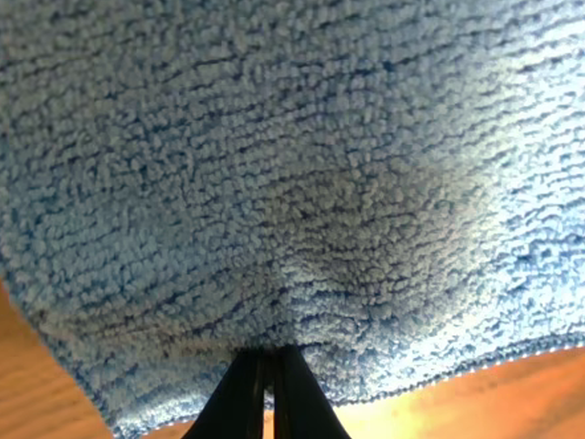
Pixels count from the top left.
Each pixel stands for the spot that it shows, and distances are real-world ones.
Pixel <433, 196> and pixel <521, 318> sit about 37 mm from each other.
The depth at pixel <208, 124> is 70 mm.
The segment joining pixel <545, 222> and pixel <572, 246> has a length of 8 mm.
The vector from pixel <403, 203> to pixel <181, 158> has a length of 41 mm.
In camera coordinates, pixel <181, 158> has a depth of 71 mm.
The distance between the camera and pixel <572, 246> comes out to 89 mm.
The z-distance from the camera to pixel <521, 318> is 94 mm.
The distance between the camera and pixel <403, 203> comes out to 80 mm.
